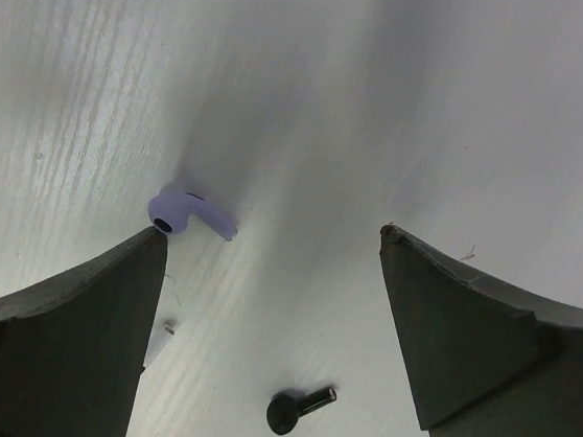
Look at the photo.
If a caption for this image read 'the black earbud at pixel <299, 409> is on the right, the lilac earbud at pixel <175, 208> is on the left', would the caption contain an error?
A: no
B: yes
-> A
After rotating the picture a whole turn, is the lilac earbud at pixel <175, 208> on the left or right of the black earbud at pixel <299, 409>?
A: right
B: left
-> B
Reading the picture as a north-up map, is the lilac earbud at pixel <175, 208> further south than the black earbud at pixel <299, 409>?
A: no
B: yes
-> A
